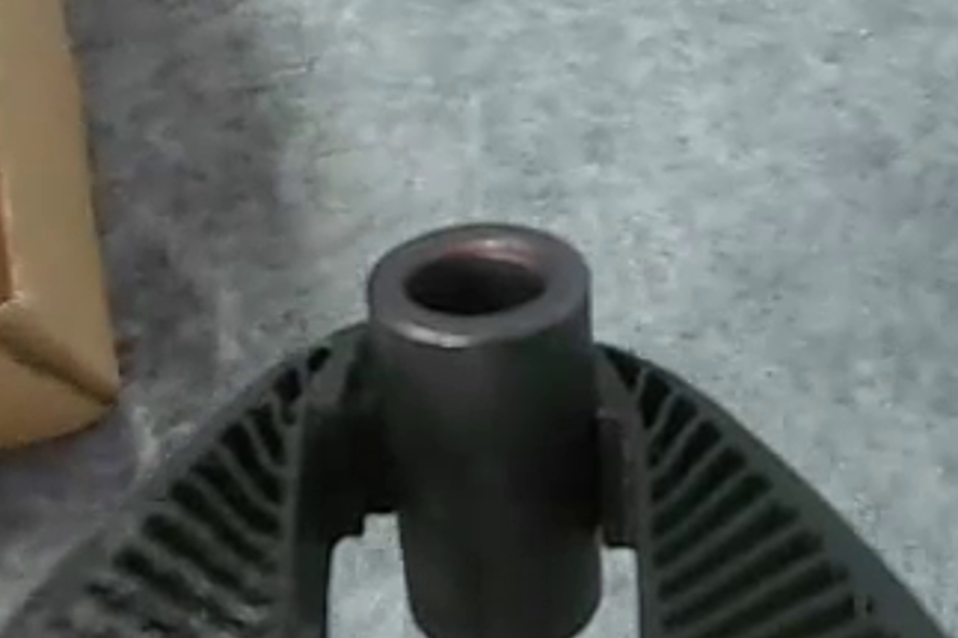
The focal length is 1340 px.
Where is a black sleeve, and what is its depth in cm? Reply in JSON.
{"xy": [481, 455], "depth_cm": 12.2}
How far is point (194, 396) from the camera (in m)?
0.264
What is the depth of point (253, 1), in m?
0.298
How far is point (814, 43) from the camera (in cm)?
28.6
